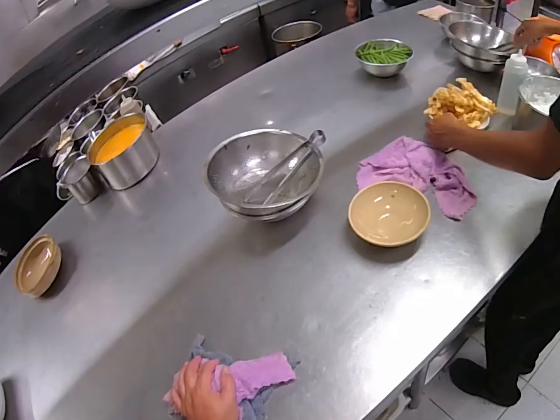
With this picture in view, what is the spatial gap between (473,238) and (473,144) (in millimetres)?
188

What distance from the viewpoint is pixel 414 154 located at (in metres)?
0.808

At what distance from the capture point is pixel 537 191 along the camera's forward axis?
68.1 cm

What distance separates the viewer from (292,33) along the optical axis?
2.164 metres

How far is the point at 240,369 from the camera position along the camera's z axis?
0.587 meters

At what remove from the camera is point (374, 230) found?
67.7 cm

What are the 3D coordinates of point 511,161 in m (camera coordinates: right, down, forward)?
(0.346, -0.085, 0.513)

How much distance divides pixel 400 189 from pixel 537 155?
0.279 m

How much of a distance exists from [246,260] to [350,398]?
340 millimetres

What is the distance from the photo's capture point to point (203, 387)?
0.552 m

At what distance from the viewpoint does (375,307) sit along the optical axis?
0.628 metres

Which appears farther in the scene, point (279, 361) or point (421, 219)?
point (421, 219)

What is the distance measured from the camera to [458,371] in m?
1.231

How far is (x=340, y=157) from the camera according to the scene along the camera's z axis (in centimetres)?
87.1

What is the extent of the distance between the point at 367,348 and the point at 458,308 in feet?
0.565

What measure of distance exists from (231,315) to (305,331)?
0.148 m

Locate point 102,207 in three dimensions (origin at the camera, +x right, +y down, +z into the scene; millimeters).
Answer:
(-525, -24, 1039)

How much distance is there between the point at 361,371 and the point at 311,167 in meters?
0.421

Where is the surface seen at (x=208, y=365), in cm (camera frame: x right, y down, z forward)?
(-13.2, 24.7, 60.2)
